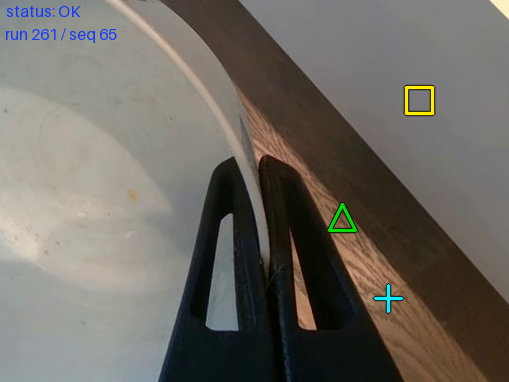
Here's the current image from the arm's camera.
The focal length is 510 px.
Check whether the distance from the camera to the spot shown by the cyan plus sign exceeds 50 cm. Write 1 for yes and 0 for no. 1
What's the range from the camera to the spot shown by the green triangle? Around 70.7 cm
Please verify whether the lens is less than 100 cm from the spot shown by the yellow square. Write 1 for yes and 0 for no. 1
